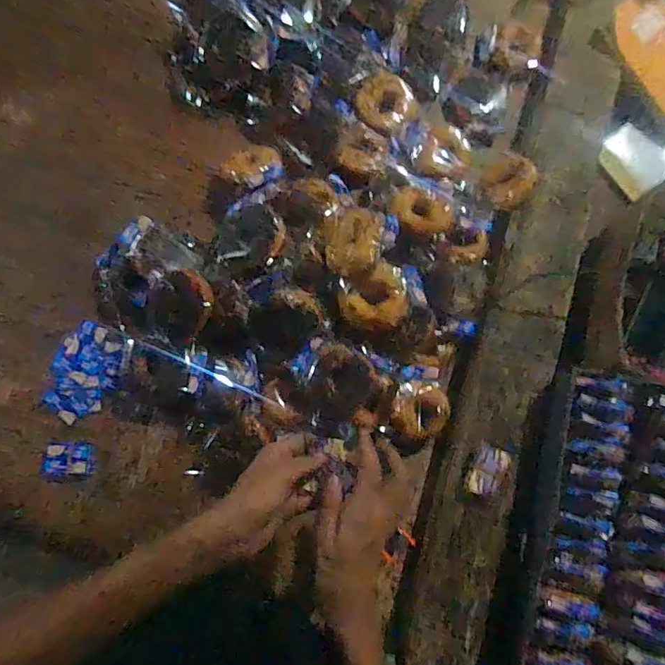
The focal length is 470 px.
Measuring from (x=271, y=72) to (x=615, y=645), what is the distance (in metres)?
0.844

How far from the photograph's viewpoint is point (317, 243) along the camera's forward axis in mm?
634

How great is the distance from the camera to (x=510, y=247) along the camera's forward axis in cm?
65.4

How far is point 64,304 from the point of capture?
0.724m

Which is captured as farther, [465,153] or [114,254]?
[465,153]

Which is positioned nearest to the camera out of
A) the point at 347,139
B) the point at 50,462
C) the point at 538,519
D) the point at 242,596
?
the point at 242,596

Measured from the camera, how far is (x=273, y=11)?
0.715 metres

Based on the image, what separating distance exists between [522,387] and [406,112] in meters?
0.440

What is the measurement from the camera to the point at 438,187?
2.135ft

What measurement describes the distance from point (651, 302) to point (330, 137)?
51.4 cm

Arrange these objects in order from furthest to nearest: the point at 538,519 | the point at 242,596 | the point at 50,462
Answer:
1. the point at 50,462
2. the point at 538,519
3. the point at 242,596

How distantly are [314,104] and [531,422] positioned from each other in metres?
0.532

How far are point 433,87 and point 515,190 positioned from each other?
8.33 inches

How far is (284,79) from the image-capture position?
0.703 meters

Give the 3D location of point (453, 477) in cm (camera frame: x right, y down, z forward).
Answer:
(15.4, 18.5, 58.9)

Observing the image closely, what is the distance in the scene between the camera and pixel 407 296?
600mm

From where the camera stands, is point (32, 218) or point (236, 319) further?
point (32, 218)

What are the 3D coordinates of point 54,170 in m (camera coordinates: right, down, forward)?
(-0.394, -0.230, 0.708)

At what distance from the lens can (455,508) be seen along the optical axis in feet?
1.883

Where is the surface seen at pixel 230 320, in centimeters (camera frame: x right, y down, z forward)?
(-12.7, -1.4, 60.8)

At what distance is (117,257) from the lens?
0.642m

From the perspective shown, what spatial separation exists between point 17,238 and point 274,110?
407mm

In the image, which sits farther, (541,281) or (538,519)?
(541,281)
